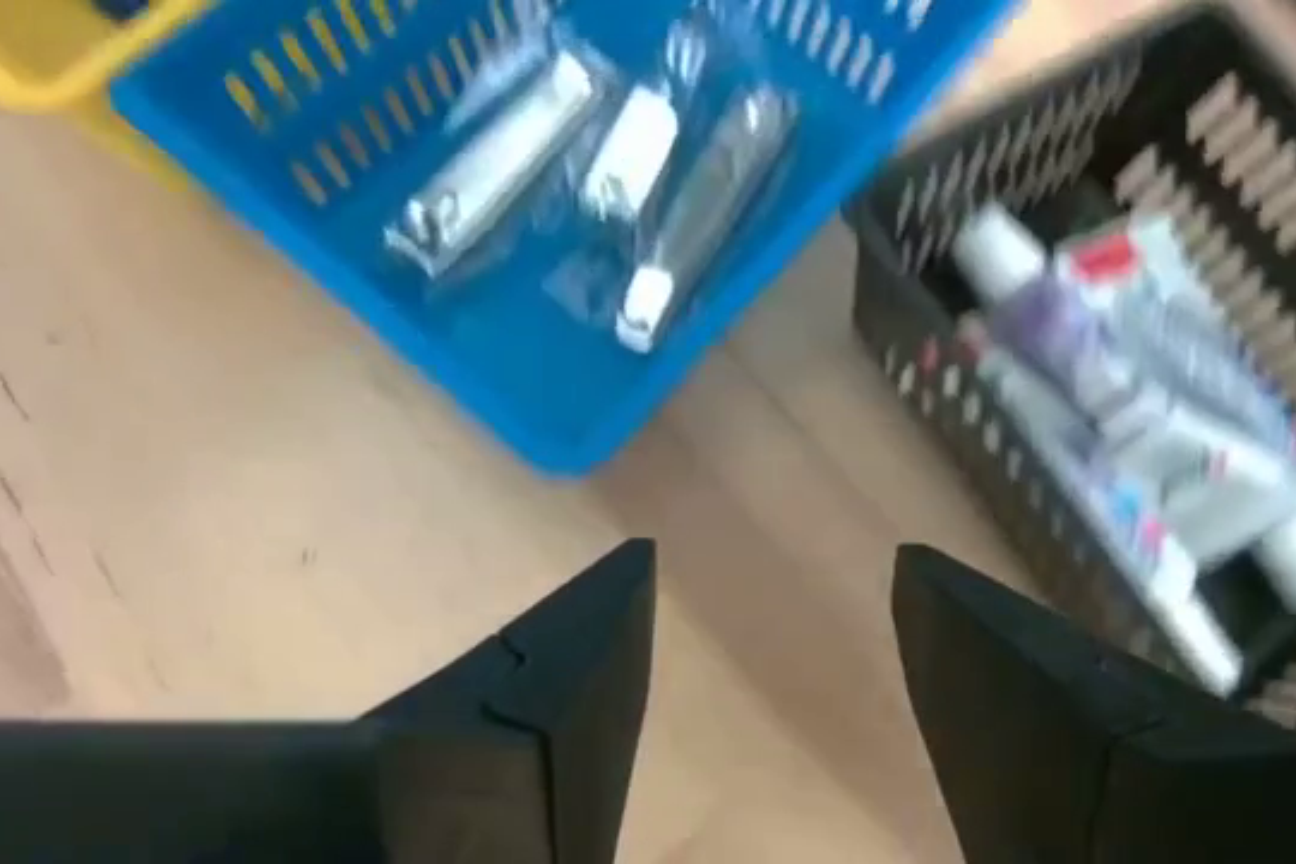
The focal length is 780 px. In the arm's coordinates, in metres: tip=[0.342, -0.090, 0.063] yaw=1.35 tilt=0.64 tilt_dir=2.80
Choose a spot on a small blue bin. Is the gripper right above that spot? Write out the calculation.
Small blue bin: pixel (296, 92)
Going straight down, the gripper lands at: (734, 603)
Offset right in the picture ≈ -0.098 m
Offset up in the picture ≈ 0.103 m
Picture right, in the arm's axes = (cos(yaw), sin(yaw)) = (cos(1.35), sin(1.35)) = (0.219, 0.976)
Picture up, in the arm's axes = (-sin(yaw), cos(yaw)) = (-0.976, 0.219)
Move = offset right × picture right + offset up × picture up = -0.098 × (0.219, 0.976) + 0.103 × (-0.976, 0.219) = (-0.122, -0.073) m
New position = tip + move = (0.342, -0.090) + (-0.122, -0.073) = (0.220, -0.163) m
Distance to move = √((-0.122)² + (-0.073)²) = 0.142 m
Lined up (within 0.02 m)? 0.142 ≥ 0.02, so no
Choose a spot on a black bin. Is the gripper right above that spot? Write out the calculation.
Black bin: pixel (1170, 128)
Going straight down, the gripper lands at: (734, 603)
Offset right in the picture ≈ 0.105 m
Offset up in the picture ≈ 0.115 m
Picture right, in the arm's axes = (cos(yaw), sin(yaw)) = (cos(1.35), sin(1.35)) = (0.219, 0.976)
Picture up, in the arm's axes = (-sin(yaw), cos(yaw)) = (-0.976, 0.219)
Move = offset right × picture right + offset up × picture up = 0.105 × (0.219, 0.976) + 0.115 × (-0.976, 0.219) = (-0.089, 0.128) m
New position = tip + move = (0.342, -0.090) + (-0.089, 0.128) = (0.253, 0.038) m
Distance to move = √((-0.089)² + 0.128²) = 0.156 m
Lined up (within 0.02 m)? 0.156 ≥ 0.02, so no
